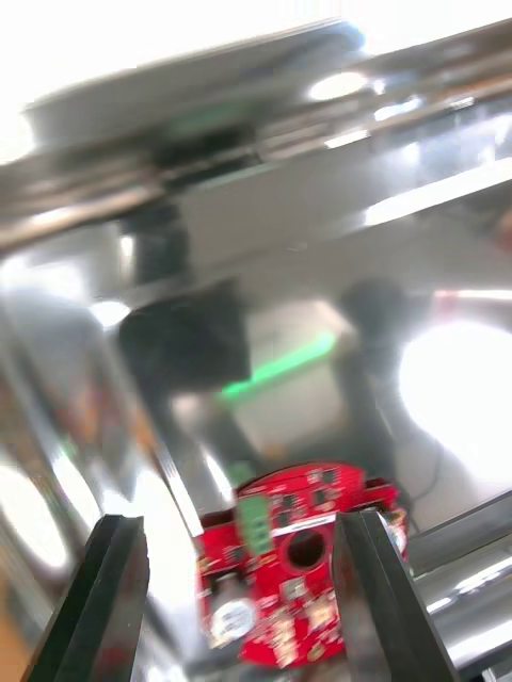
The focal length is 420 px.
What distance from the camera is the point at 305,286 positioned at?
0.492 ft

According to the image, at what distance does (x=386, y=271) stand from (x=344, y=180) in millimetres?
37

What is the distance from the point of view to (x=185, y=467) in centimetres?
15.9

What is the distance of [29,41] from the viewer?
114 mm

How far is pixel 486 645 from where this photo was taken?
0.207 metres

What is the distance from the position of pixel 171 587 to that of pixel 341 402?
10.5cm

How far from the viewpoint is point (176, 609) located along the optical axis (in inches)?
6.92

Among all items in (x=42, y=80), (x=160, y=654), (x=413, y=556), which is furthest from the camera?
(x=413, y=556)

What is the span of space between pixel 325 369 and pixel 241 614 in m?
0.094

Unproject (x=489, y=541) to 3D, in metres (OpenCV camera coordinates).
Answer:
(0.122, 0.106, 0.209)

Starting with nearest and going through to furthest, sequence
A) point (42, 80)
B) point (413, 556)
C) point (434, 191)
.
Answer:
point (42, 80)
point (434, 191)
point (413, 556)

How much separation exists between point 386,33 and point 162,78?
0.074 m

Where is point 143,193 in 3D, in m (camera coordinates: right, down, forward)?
(-0.032, -0.043, 0.130)

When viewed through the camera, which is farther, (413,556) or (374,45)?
(413,556)

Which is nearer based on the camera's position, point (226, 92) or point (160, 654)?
point (226, 92)

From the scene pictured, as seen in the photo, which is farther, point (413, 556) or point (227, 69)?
point (413, 556)

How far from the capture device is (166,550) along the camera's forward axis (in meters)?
0.167

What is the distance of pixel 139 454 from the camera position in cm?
15.3

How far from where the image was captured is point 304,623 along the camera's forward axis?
0.173m

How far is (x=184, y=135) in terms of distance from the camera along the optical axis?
0.128 metres

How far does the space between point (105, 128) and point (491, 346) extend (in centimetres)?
16.8

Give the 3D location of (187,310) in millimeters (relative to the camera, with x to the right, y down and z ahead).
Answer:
(-20, -7, 143)

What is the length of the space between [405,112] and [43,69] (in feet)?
0.375
